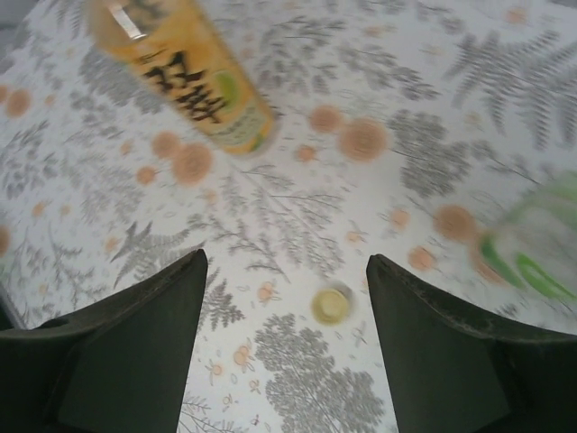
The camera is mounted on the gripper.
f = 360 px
If this photo were rotated 90 degrees clockwise, would the small yellow cap at 331,304 be above or below the bottle at 180,72?
Below.
Would moving the gripper leftward in the image take it from the bottle at 180,72 toward the small yellow cap at 331,304?
No.
